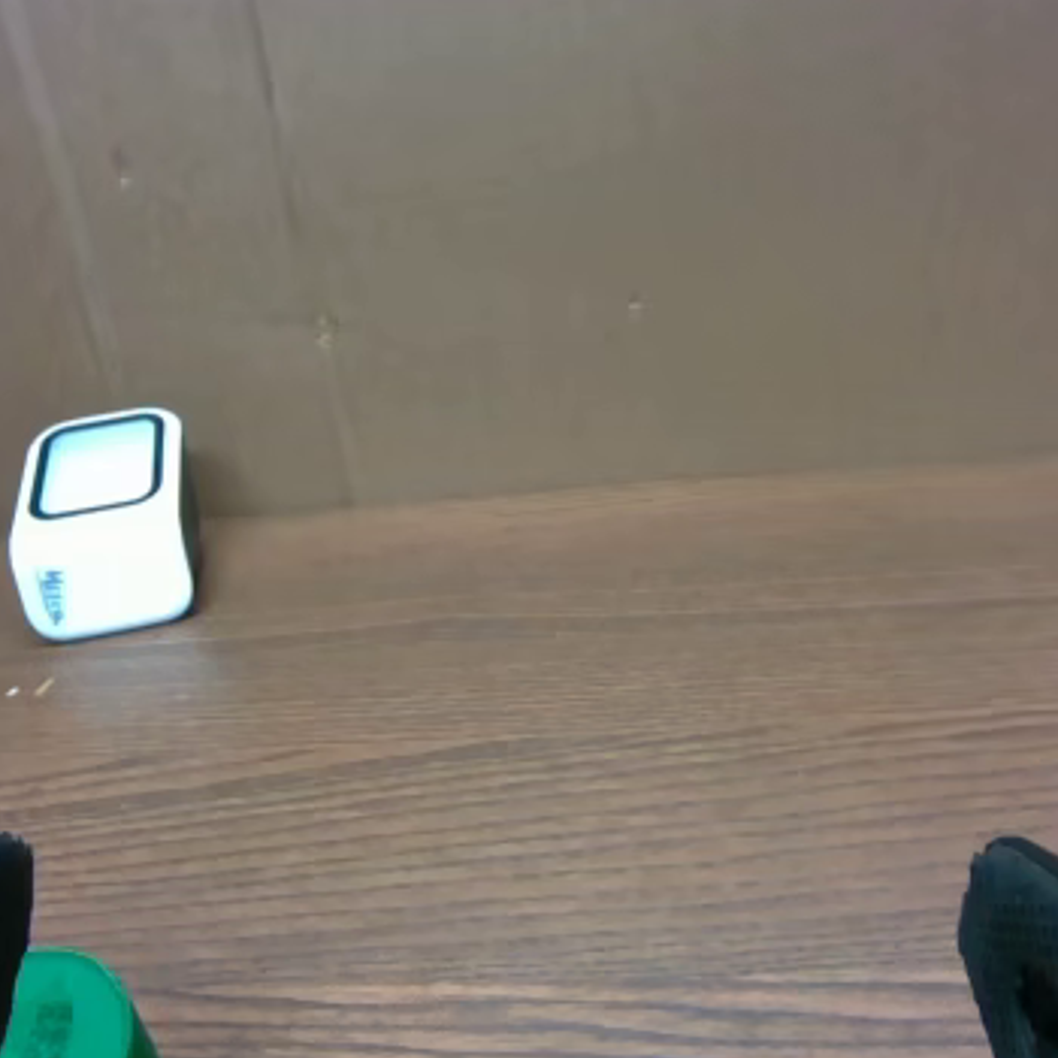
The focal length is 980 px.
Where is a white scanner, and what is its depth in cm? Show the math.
Position in the image: (107, 527)
Edge pixels: (10, 533), (188, 518)
Size in pixels = sqrt((188 - 10)^2 + (533 - 518)^2) = 179 px
True size: about 9.4 cm
Depth = focal length * true size / size in pixels = 980 * 9.4 / 179 = 51.5 cm
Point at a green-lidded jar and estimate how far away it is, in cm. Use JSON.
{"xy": [74, 1023], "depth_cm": 20.7}
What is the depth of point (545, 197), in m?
0.558
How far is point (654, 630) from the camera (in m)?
0.470
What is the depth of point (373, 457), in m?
0.639
